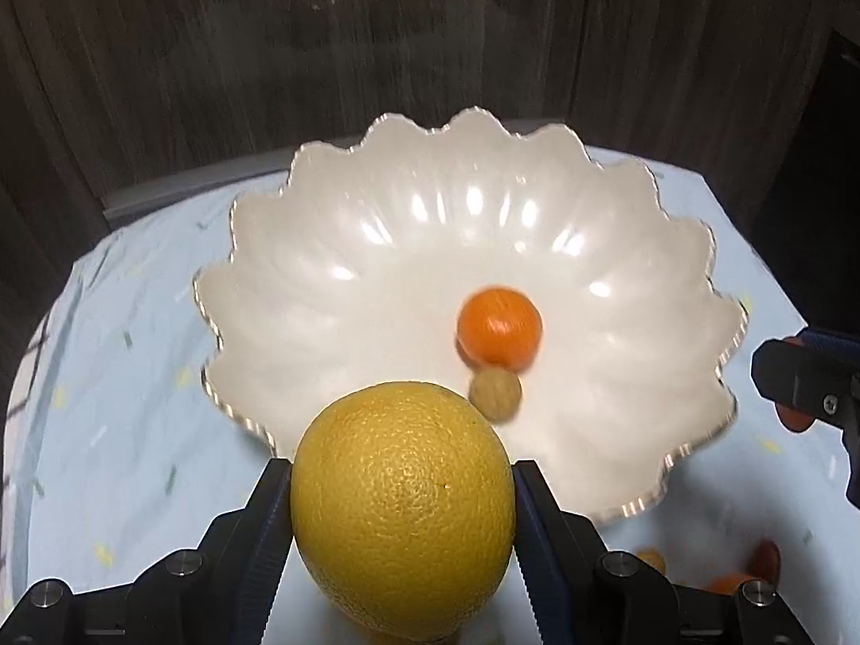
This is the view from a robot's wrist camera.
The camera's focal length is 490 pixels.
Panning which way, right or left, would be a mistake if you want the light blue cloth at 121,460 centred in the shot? right
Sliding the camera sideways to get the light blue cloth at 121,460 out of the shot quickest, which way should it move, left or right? right
